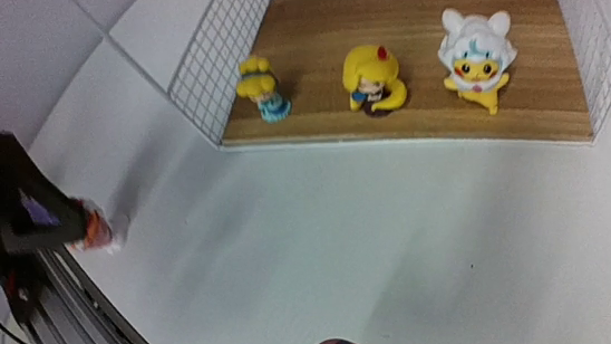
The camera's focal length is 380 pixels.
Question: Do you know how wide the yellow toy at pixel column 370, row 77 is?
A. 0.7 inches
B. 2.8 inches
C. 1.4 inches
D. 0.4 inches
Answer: C

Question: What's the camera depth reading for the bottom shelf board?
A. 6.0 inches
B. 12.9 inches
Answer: B

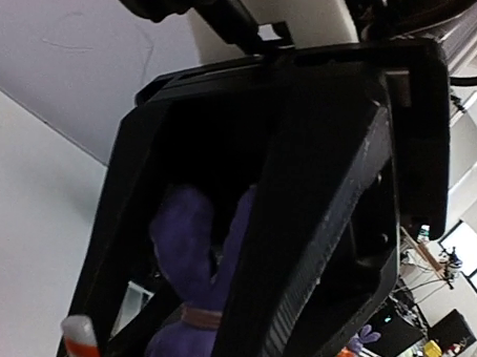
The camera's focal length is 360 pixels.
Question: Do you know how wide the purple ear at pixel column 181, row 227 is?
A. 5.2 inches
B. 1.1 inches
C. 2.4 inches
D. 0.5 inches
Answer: D

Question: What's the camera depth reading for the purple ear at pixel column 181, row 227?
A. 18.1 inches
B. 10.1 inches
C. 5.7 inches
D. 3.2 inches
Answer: D

